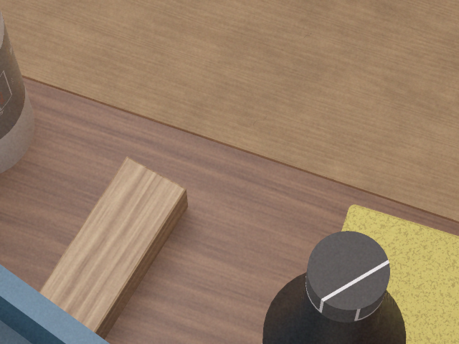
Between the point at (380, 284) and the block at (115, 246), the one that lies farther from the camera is the block at (115, 246).
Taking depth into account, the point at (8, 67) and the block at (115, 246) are 10.6 centimetres apart.
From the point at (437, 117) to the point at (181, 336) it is 74.3 centimetres.
